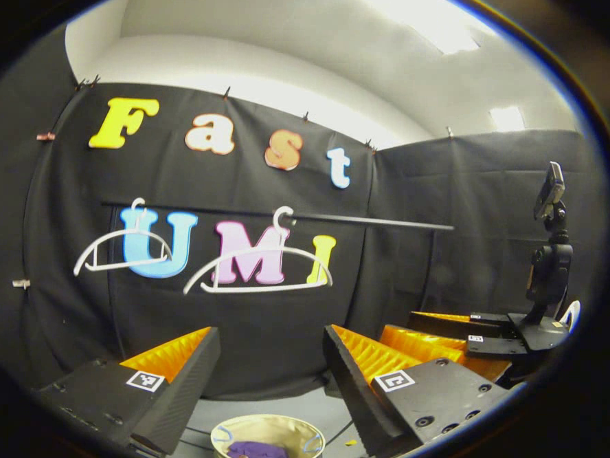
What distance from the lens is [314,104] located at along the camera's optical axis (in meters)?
1.487

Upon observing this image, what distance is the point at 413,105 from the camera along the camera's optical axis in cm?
189.8

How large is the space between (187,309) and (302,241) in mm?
663

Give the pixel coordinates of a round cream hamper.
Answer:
[272, 419]

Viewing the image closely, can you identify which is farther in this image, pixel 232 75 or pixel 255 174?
pixel 232 75

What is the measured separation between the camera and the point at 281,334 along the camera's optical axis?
1010 mm

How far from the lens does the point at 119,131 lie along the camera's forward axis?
23.96 inches

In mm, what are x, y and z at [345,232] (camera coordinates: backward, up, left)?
(-1251, -21, -233)

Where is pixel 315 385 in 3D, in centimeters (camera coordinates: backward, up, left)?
(-105.1, -110.7, -11.6)

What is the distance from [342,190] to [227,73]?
123.6cm

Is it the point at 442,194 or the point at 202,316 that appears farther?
the point at 442,194

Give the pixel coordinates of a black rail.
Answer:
(354, 219)

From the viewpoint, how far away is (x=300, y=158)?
43.57 inches

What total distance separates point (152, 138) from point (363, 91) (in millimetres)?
2065

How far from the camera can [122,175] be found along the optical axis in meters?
0.641

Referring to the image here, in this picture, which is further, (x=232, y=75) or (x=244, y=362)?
(x=232, y=75)

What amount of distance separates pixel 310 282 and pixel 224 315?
47.8cm

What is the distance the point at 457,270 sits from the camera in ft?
2.828

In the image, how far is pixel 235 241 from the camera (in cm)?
90.3
